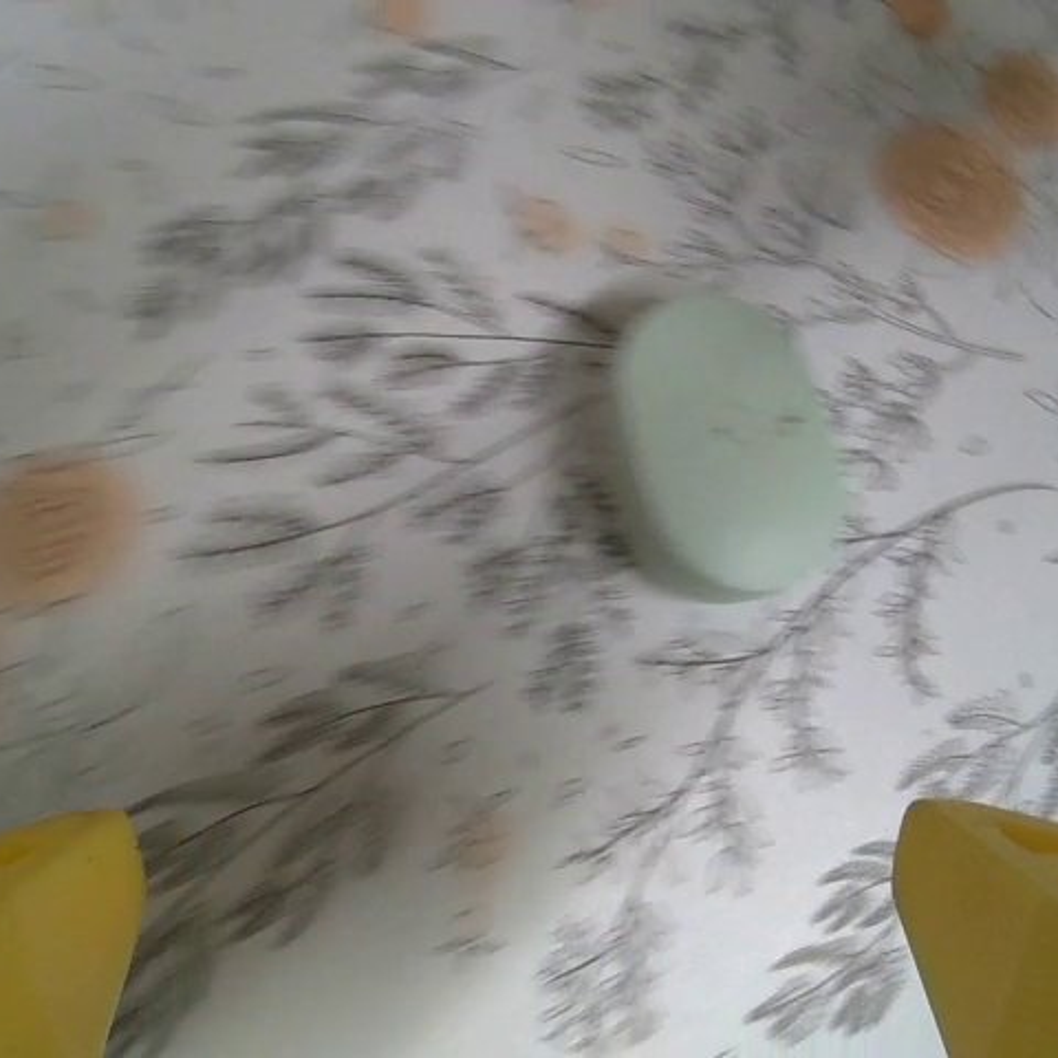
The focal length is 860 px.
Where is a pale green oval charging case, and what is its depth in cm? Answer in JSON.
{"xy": [730, 479], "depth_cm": 15.4}
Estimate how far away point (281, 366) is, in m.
0.17
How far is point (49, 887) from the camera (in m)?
0.07
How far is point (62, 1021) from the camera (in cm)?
7.6
